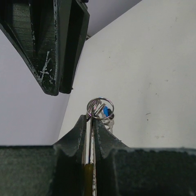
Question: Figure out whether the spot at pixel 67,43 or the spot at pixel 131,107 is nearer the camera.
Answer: the spot at pixel 67,43

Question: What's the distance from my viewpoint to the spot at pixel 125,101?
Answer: 500 millimeters

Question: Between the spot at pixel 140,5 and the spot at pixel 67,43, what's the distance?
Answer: 606 millimeters

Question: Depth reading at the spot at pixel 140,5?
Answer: 634 millimeters

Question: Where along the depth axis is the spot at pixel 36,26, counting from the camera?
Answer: 122 millimeters

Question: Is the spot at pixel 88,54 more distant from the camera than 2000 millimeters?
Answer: no

